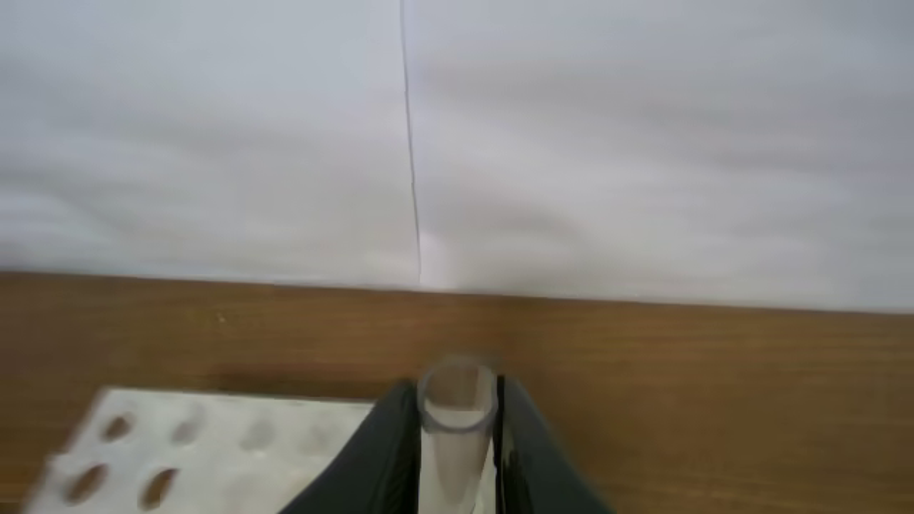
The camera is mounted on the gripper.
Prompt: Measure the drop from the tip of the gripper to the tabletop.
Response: about 19.4 cm

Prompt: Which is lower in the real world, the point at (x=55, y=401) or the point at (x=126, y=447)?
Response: the point at (x=55, y=401)

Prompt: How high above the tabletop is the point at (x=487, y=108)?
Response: about 15.7 cm

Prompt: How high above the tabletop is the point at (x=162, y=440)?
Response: about 9.2 cm

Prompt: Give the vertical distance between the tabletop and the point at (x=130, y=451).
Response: about 9.1 cm

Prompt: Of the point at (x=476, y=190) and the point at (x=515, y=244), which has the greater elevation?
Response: the point at (x=476, y=190)

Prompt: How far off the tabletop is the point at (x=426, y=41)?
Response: about 19.3 cm

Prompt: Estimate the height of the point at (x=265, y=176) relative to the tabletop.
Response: about 10.7 cm

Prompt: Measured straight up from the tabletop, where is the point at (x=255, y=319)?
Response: about 0.0 cm

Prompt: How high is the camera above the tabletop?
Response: about 28.7 cm

